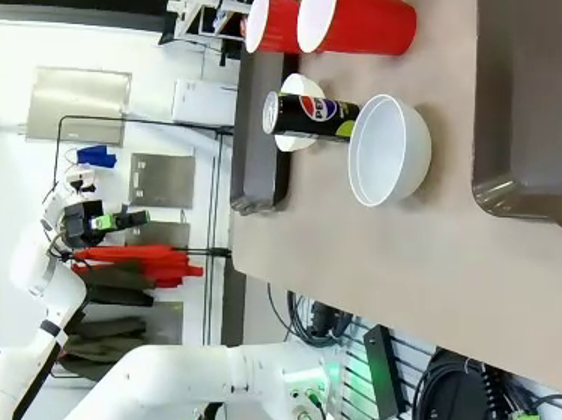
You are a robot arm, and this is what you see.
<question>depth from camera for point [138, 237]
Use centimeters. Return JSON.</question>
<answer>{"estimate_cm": 404.3}</answer>
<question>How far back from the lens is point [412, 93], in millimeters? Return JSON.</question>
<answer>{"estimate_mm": 565}</answer>
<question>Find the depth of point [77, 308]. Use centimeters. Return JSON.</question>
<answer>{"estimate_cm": 109.4}</answer>
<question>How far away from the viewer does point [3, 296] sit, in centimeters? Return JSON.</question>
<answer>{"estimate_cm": 365.9}</answer>
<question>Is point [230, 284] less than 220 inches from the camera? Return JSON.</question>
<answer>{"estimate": true}</answer>
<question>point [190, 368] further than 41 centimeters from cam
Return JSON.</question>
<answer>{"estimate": true}</answer>
